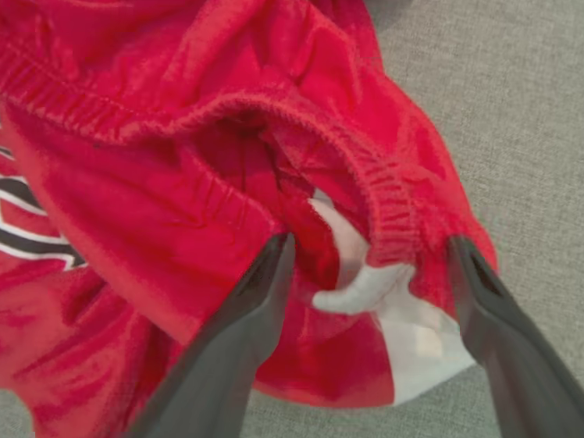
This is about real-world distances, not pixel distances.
A straight line from the spot at pixel (534, 153) to the spot at pixel (112, 386) would be 7.0 inches long.
For the spot at pixel (151, 110) versus the spot at pixel (374, 179), closer to the camera is the spot at pixel (374, 179).
From the camera, the spot at pixel (534, 153) is more distant than the spot at pixel (112, 386) by 1.0 inches.
Relative to the camera, the spot at pixel (102, 399) sits at a depth of 4.8 inches.
